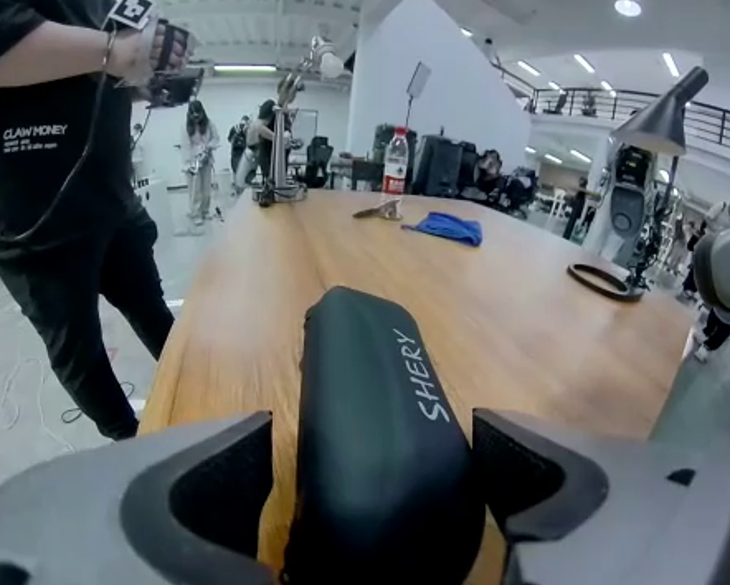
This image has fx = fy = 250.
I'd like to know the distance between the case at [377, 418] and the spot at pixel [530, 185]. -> ~5.284 m
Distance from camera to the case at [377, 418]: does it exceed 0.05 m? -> Yes
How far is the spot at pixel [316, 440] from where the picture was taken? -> ~0.084 m
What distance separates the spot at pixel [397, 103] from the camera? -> ~2.833 m
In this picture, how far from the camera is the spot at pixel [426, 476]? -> ~0.071 m
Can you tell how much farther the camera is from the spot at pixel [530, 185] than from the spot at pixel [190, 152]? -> ~1.398 m
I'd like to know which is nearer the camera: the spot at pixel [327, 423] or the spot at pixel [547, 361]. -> The spot at pixel [327, 423]
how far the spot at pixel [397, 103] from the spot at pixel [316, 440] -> ~3.787 m
